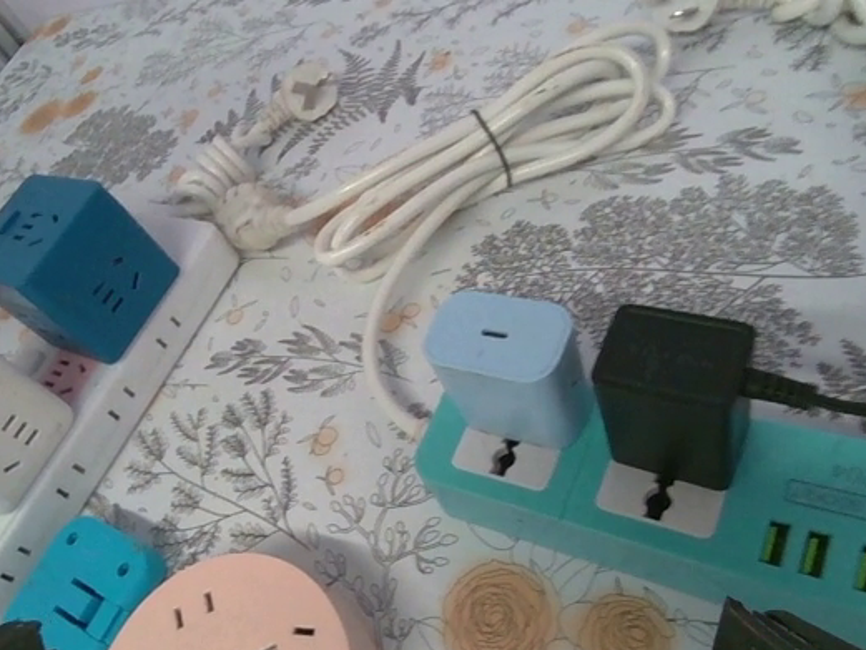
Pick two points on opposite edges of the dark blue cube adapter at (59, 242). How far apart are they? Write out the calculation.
True size ≈ 7.9 cm
Opposite edges: (5, 204), (155, 309)
Size in the image = √((155 - 5)² + (309 - 204)²) = 183 px
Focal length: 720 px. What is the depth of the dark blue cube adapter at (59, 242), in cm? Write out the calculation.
Distance = focal length × true size / size in the image = 720 × 7.9 / 183 = 31.1 cm
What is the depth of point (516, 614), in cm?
23.6
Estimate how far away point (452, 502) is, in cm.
24.9
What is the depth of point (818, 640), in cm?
8.1
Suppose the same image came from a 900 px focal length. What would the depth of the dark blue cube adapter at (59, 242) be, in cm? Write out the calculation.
Distance = focal length × true size / size in the image = 900 × 7.9 / 183 = 38.9 cm
